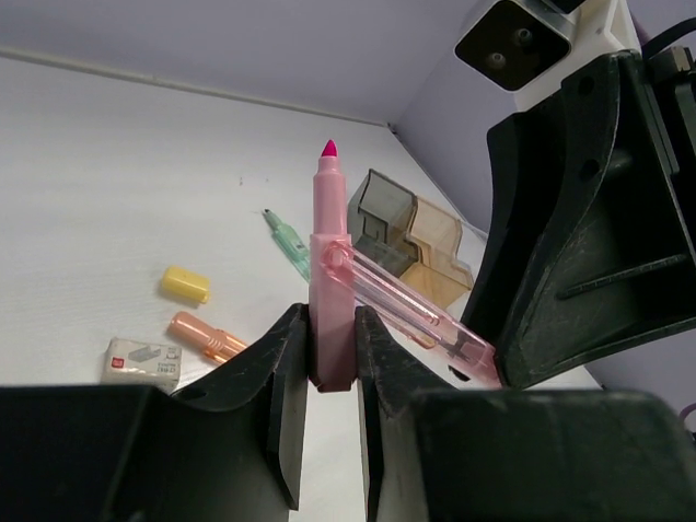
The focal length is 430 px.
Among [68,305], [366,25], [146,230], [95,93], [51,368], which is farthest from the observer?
[366,25]

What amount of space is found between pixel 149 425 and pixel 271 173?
0.586 m

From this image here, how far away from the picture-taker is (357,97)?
2.868 feet

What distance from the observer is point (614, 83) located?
147mm

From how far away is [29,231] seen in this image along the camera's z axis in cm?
35.5

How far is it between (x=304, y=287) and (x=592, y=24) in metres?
0.365

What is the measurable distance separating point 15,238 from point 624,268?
41.6 centimetres

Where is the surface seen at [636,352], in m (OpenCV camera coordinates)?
(0.478, 0.153, 0.699)

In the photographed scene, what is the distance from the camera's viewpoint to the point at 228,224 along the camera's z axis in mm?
484

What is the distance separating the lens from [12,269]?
0.327 meters

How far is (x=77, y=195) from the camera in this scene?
0.403 metres

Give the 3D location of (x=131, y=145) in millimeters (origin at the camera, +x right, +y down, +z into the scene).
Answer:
(-246, -132, 488)

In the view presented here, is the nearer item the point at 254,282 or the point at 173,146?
the point at 254,282

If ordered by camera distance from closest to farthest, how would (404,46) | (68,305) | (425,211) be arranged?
(68,305), (425,211), (404,46)

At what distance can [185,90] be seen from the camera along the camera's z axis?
25.59 inches

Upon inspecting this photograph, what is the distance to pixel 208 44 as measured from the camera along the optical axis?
630mm

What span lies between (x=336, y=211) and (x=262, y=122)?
1.946 ft

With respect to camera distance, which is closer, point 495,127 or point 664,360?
point 495,127

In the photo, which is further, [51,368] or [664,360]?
[664,360]

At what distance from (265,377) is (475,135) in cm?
87.5

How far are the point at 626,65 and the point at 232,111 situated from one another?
592mm

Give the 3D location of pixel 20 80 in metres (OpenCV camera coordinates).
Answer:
(-0.354, -0.195, 0.463)

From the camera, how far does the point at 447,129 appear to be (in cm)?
91.1
